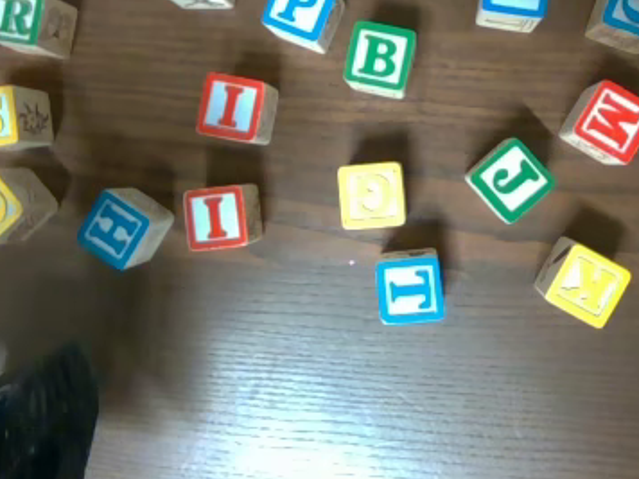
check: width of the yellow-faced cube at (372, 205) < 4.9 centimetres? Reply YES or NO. YES
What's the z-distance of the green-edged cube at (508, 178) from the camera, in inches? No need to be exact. The green-edged cube at (508, 178) is at a depth of 11 inches.
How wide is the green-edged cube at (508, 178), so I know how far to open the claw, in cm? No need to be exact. Edge to edge, the green-edged cube at (508, 178) spans 3 centimetres.
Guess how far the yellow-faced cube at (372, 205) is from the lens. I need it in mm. From the viewpoint of this photo, the yellow-faced cube at (372, 205) is 279 millimetres away.
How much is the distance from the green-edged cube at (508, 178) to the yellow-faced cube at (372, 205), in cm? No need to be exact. A string stretched from the green-edged cube at (508, 178) to the yellow-faced cube at (372, 205) would measure 7 centimetres.
